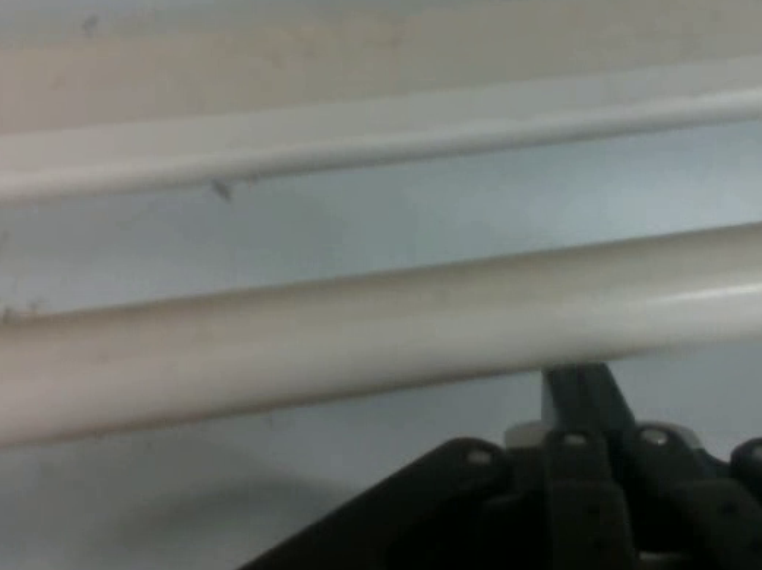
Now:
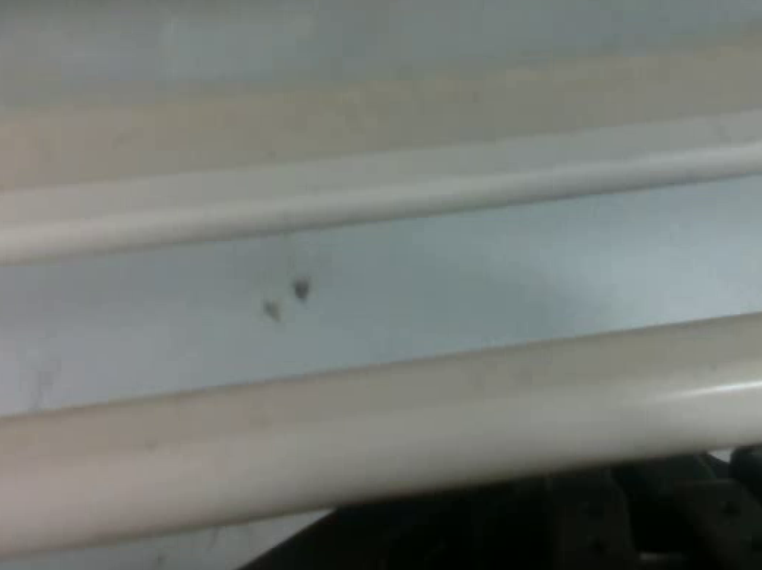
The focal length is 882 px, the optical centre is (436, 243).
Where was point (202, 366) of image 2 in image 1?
[152, 243]
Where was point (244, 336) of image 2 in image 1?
[195, 215]
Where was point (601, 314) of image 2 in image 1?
[556, 197]
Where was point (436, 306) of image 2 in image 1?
[390, 187]
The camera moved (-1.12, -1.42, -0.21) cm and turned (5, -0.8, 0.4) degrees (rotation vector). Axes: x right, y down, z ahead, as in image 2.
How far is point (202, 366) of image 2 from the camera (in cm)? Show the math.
Same point in image 1: (152, 243)
Lens distortion: small
Without the rotation = (152, 243) rotated by (-5, 0.8, -0.4) degrees = (165, 322)
Disparity in y = 322 - 366 = -44 px
Pixels from centre = 322 - 243 = 79 px
Depth = (focal length * move down - pixels from centre * move ahead) / disparity = (882 * (-1.42) - 79 * (-0.21)) / (-44) = (-1252.44 - (-16.59)) / (-44) = -1235.85 / (-44) = 28.1 cm
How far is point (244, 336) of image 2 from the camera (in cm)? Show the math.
Same point in image 1: (195, 215)
Lens distortion: small
Without the rotation = (195, 215) rotated by (-5, 0.8, -0.4) degrees = (208, 294)
Disparity in y = 294 - 336 = -42 px
Pixels from centre = 294 - 243 = 51 px
Depth = (focal length * move down - pixels from centre * move ahead) / disparity = (882 * (-1.42) - 51 * (-0.21)) / (-42) = (-1252.44 - (-10.71)) / (-42) = -1241.73 / (-42) = 29.6 cm
